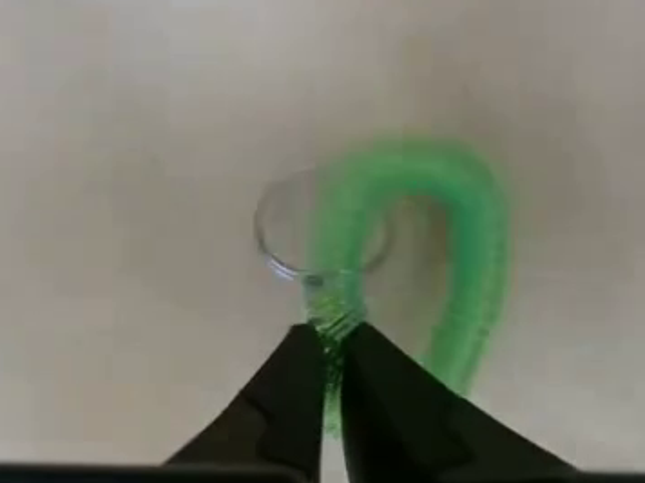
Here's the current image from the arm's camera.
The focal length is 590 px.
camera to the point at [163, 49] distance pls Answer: 0.102 metres.
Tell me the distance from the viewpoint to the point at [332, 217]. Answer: 0.110 metres.
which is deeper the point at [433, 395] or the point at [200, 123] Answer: The point at [200, 123].
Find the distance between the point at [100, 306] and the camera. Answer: 0.123 metres.
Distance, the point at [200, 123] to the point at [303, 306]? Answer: 0.041 metres.
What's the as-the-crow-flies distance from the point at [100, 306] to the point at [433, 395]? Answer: 0.077 metres.
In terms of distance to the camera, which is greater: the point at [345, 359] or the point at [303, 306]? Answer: The point at [303, 306].
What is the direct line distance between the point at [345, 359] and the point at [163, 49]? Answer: 0.062 metres.
